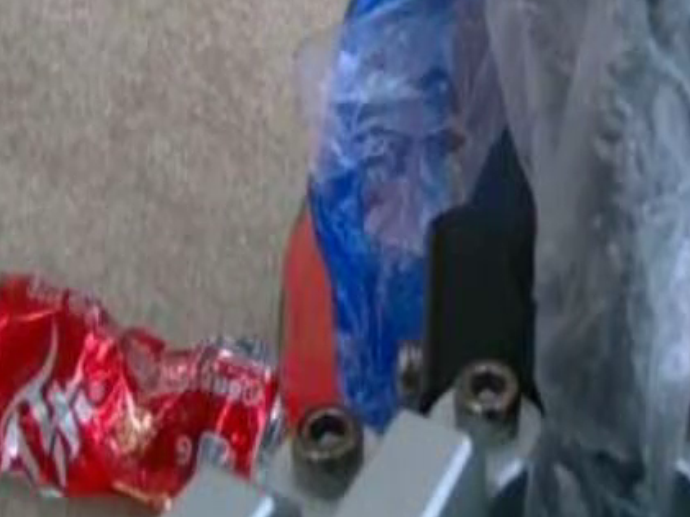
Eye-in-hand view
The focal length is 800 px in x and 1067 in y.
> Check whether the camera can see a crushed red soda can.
Yes
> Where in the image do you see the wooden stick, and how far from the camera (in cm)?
I can't find the wooden stick in this picture.
